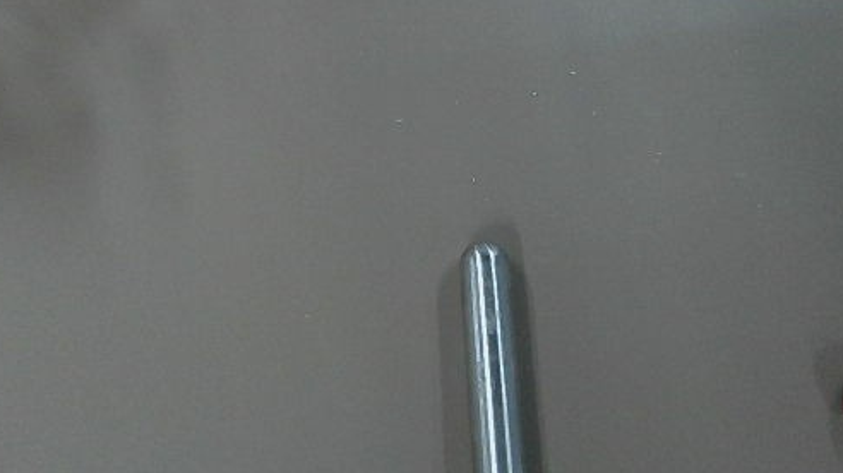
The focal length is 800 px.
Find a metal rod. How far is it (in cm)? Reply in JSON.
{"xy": [487, 287], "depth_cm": 38.3}
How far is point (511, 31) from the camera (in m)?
0.431
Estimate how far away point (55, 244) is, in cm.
38.3
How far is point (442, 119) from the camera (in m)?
0.415
